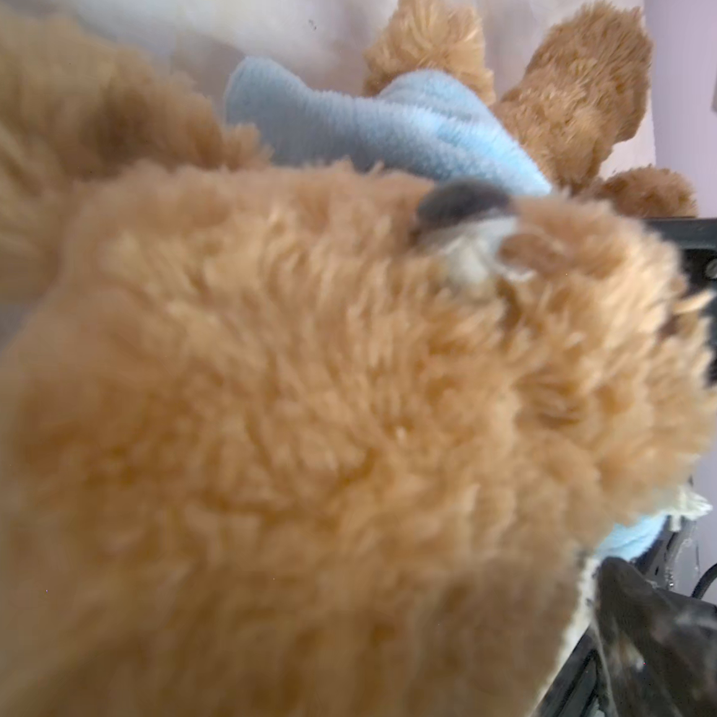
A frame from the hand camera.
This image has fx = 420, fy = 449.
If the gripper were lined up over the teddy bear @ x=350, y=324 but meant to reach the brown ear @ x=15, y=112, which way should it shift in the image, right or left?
left
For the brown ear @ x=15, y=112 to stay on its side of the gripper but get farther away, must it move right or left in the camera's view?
left
